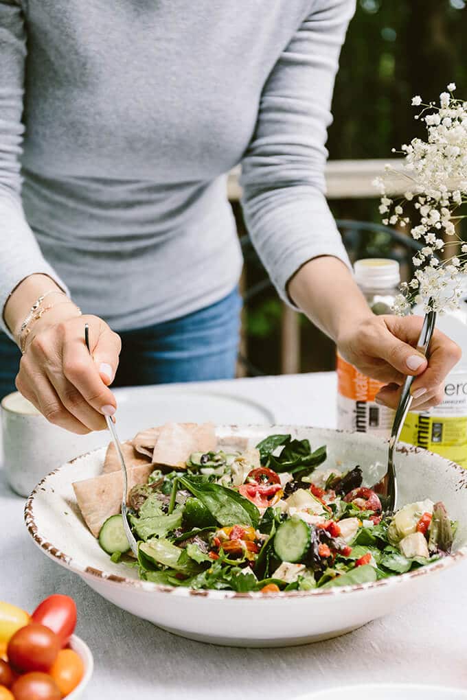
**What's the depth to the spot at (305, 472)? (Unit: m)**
That's 1.186 meters.

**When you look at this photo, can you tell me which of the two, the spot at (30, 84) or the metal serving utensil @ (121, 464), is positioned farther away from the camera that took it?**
That's the spot at (30, 84).

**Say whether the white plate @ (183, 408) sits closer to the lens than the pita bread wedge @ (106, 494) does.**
no

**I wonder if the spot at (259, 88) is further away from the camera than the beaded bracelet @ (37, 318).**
yes

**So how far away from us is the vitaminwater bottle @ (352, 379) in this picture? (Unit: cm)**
124.2 centimeters, roughly.

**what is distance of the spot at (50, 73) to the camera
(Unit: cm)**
It's roughly 136.8 centimeters from the lens.

